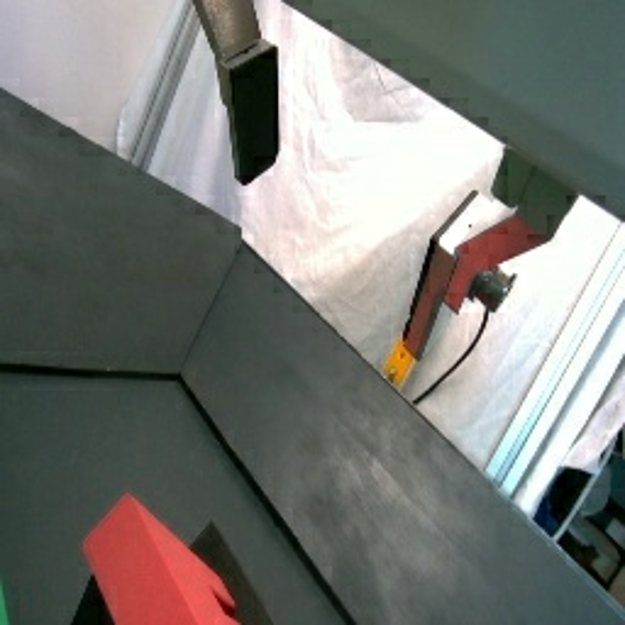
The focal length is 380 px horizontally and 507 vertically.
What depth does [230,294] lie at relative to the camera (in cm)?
60.4

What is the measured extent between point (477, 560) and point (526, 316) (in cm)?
26.6

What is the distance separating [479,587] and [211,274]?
464 millimetres

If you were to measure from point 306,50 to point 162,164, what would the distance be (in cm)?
41.3

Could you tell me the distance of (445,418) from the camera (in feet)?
1.860

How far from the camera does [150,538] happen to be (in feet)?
0.536

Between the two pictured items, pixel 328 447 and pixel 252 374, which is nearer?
pixel 328 447

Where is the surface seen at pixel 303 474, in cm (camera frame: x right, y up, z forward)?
(-0.1, -14.1, 44.9)

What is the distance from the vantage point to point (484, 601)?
38.2 centimetres

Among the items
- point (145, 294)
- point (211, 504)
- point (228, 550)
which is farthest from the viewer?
point (145, 294)

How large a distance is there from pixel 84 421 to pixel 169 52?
2.695ft

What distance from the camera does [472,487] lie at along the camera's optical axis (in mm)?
445

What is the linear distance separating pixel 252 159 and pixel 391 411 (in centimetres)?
36.0

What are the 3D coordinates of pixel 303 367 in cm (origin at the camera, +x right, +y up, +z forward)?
(-0.2, -5.4, 53.0)

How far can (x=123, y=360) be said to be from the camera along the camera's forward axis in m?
0.452

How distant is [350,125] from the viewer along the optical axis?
73.1 cm

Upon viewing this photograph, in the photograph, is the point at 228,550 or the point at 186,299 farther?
the point at 186,299

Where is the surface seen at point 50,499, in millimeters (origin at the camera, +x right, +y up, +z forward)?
(-195, -106, 289)

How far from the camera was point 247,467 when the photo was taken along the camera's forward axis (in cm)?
45.2

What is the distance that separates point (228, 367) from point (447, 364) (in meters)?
0.328

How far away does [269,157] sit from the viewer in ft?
0.697

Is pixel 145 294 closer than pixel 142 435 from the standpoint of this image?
No

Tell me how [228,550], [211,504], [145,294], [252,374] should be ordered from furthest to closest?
[252,374] > [145,294] > [211,504] > [228,550]
